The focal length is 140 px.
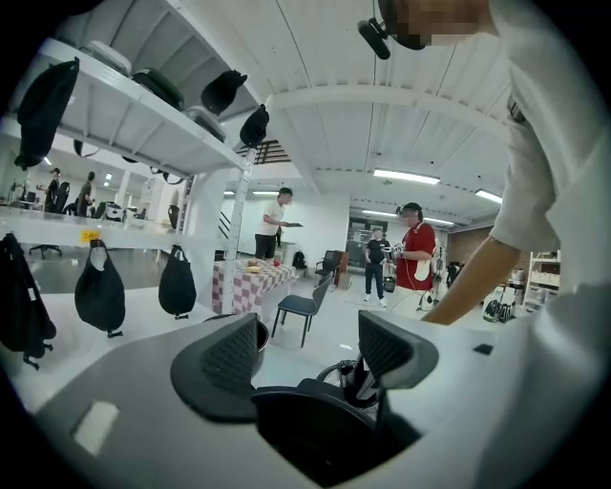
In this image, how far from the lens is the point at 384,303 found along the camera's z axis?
281.2 centimetres

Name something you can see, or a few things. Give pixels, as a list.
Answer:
- pressure cooker [325, 435]

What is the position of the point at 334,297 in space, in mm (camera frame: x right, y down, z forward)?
(615, 1242, 3114)

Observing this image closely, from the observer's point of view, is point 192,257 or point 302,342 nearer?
point 192,257

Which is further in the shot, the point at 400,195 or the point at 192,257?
the point at 400,195

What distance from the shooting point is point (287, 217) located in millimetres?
4653

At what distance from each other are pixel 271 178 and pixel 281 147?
39.86 inches

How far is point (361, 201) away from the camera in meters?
4.787

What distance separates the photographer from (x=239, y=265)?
132.6 cm

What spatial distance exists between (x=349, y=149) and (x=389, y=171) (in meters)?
0.846

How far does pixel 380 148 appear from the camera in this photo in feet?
6.997

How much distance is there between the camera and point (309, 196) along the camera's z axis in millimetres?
4588

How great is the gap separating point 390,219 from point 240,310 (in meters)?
5.142

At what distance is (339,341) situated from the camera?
60.40 inches

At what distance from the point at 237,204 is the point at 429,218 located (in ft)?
18.364

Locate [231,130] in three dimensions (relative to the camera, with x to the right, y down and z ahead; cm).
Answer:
(-60.6, -90.0, 90.2)

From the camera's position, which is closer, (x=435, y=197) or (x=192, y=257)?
(x=192, y=257)

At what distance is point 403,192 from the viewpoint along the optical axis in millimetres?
3475
